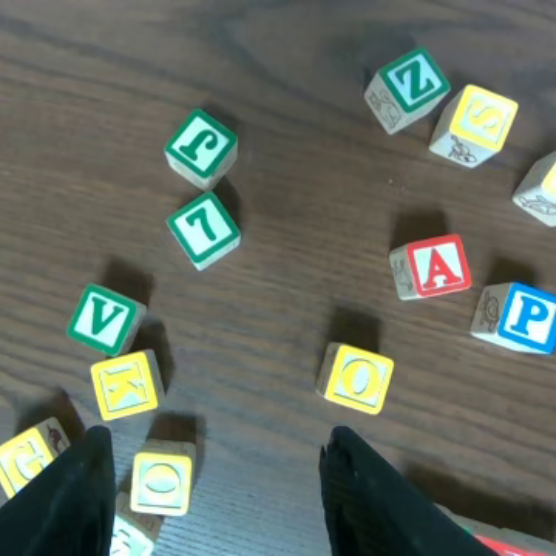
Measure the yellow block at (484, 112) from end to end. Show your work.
Physical span ≈ 3.0 cm
Endpoints: (472, 143), (492, 93)
Span in the image = √((492 - 472)² + (143 - 93)²) = 54 px
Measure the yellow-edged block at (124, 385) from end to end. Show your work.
Physical span ≈ 3.3 cm
Endpoints: (96, 392), (159, 377)
Span in the image = √((159 - 96)² + (392 - 377)²) = 65 px
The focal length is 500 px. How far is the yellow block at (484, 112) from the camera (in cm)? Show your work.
Distance = focal length · physical span / span in the image = 500 · 3.0 / 54 = 27.8 cm
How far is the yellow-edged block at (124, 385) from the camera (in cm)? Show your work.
Distance = focal length · physical span / span in the image = 500 · 3.3 / 65 = 25.4 cm
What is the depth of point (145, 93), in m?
0.307
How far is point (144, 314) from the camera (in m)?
0.289
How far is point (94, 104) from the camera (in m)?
0.307
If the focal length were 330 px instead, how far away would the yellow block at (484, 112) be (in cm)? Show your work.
Distance = focal length · physical span / span in the image = 330 · 3.0 / 54 = 18.3 cm
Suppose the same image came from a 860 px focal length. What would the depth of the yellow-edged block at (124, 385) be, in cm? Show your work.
Distance = focal length · physical span / span in the image = 860 · 3.3 / 65 = 43.7 cm
